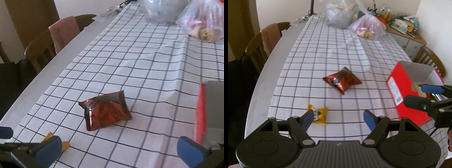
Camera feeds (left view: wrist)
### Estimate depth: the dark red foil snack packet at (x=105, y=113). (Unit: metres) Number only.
0.333

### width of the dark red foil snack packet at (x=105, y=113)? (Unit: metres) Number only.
0.084

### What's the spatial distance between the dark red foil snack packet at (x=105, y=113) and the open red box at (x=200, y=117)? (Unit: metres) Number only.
0.174

